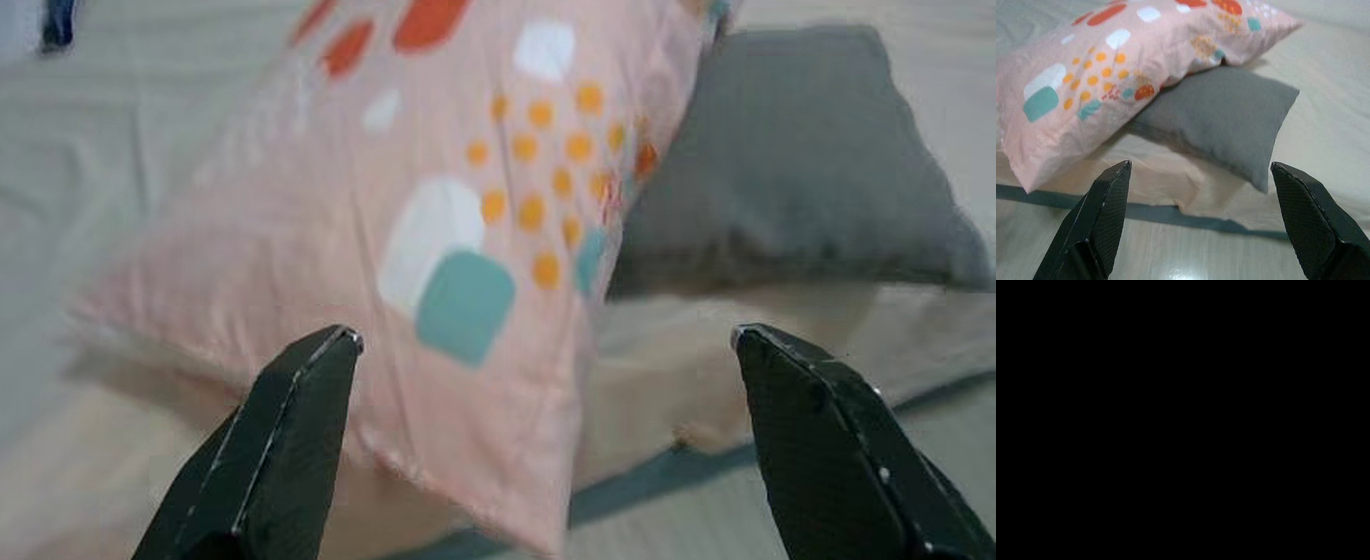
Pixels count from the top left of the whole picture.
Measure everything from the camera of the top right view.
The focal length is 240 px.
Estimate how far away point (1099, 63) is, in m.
0.337
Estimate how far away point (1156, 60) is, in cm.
36.5
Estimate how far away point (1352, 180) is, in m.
0.561
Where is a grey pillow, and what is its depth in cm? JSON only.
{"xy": [1223, 116], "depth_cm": 42.4}
